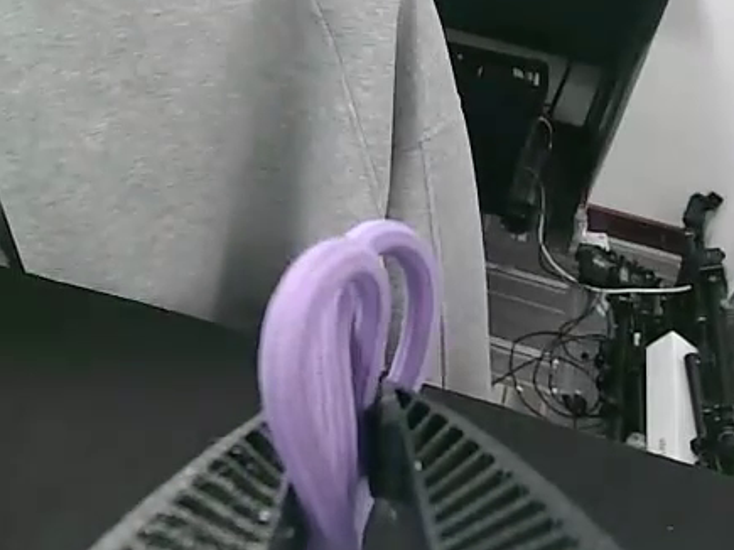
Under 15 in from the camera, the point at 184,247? no
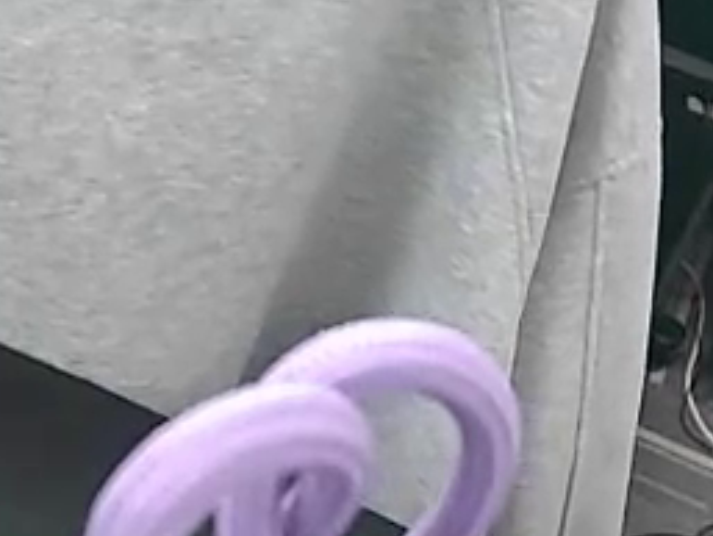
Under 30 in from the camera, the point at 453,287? yes
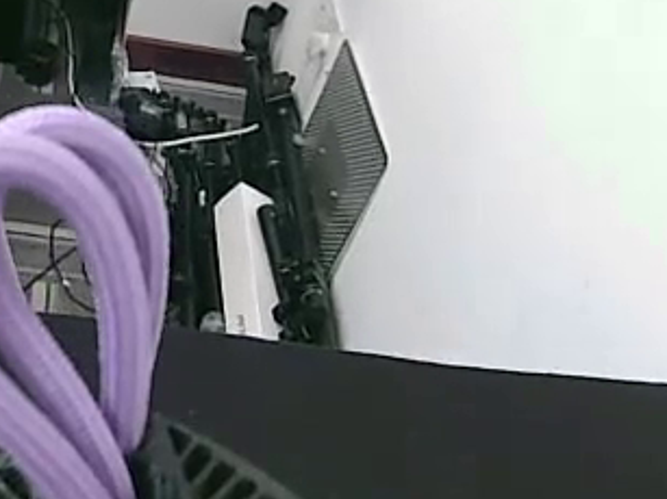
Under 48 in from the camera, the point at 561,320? yes
